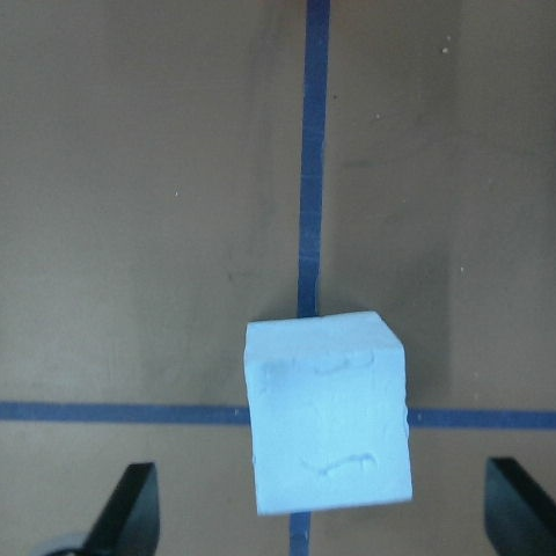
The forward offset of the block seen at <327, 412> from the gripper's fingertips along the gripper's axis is 0.037 m.
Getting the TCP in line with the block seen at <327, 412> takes 0.006 m right and 0.005 m up.
